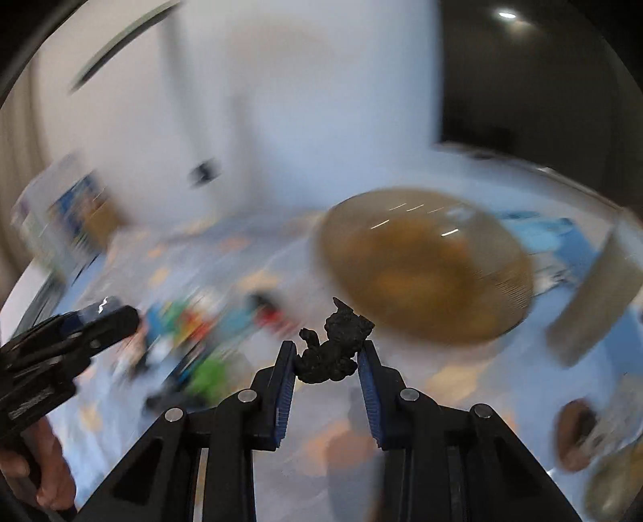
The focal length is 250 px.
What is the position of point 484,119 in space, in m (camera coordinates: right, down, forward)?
(0.195, -0.201, 0.205)

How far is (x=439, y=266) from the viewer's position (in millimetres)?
314

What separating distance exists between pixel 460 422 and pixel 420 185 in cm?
41.0

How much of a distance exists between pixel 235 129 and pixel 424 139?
0.312 meters

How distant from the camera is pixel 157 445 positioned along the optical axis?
0.048 m

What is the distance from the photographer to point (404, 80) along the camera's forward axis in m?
0.260

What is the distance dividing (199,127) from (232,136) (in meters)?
0.071

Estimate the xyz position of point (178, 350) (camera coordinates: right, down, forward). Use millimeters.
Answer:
(-175, 80, 255)

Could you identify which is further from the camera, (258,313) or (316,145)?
(316,145)

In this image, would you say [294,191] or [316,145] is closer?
[316,145]

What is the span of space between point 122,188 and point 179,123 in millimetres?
256

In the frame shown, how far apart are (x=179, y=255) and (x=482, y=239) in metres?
0.481

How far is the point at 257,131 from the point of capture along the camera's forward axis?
34.6 centimetres

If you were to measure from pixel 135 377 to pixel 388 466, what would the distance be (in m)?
0.305

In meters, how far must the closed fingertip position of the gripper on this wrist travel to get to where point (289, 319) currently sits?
0.161

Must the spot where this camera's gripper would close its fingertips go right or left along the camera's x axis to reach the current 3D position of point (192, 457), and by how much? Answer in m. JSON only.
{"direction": "left", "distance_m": 0.041}

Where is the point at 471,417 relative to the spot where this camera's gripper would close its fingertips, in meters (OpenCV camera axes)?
(0.045, 0.005, -0.070)

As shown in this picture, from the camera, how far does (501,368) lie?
0.211 metres

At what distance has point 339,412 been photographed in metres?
0.204

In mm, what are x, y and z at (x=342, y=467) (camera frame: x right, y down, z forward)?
(15, 155, 167)

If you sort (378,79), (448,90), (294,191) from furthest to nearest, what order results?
(294,191) > (378,79) > (448,90)

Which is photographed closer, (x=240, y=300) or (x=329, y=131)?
(x=240, y=300)

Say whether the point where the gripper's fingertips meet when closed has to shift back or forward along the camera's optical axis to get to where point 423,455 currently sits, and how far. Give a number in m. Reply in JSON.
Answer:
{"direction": "back", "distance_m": 0.082}

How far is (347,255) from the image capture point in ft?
1.054

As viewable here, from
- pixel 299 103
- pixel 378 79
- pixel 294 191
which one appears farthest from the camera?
pixel 294 191

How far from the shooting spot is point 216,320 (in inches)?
10.88

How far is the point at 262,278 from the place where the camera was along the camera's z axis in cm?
33.8
